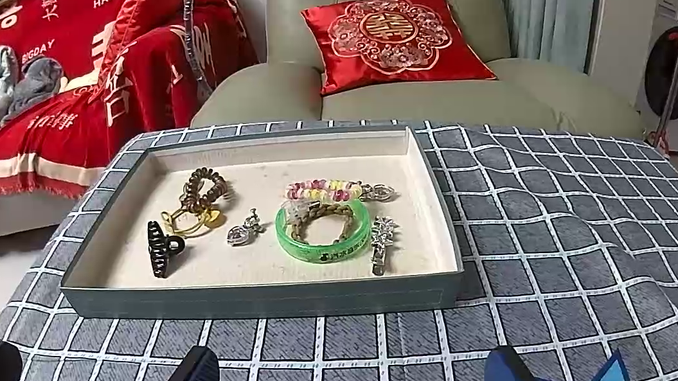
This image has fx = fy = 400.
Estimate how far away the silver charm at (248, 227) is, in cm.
32.8
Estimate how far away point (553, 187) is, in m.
0.36
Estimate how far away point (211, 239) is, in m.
0.32
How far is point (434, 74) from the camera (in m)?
0.83
